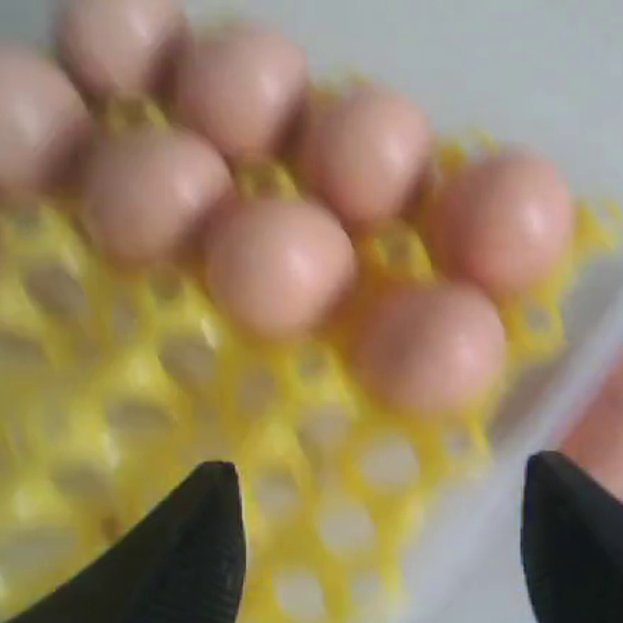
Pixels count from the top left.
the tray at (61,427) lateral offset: Left 0.082 metres.
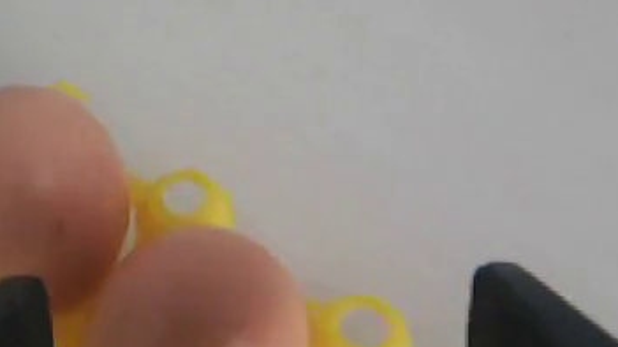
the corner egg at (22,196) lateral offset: Left 0.044 metres.
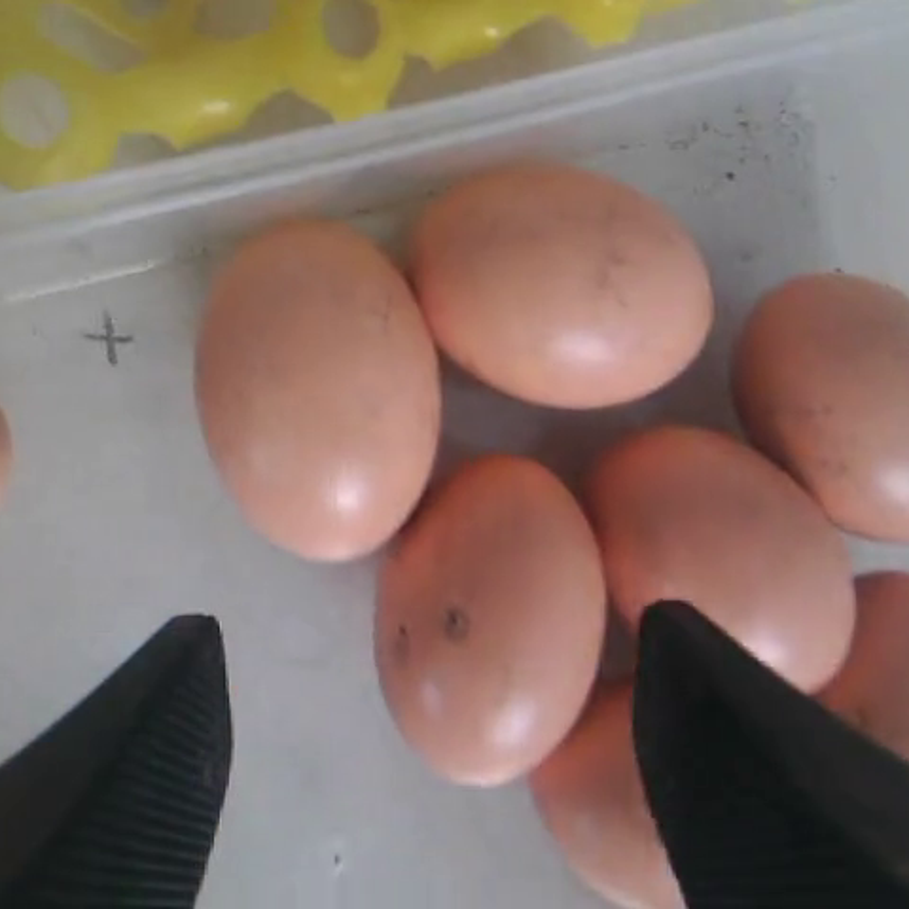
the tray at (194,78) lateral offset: Left 0.036 metres.
